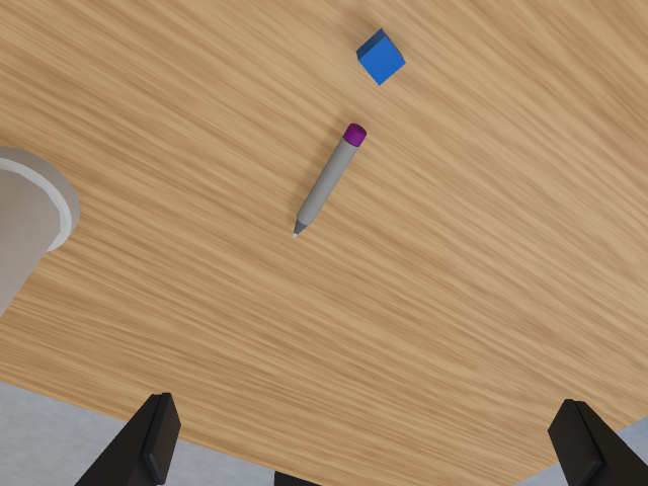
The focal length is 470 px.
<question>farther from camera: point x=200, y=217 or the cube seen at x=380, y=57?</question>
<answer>point x=200, y=217</answer>
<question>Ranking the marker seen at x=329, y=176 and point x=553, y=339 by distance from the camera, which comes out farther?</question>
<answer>point x=553, y=339</answer>
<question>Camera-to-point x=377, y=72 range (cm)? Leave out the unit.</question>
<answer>30.1</answer>
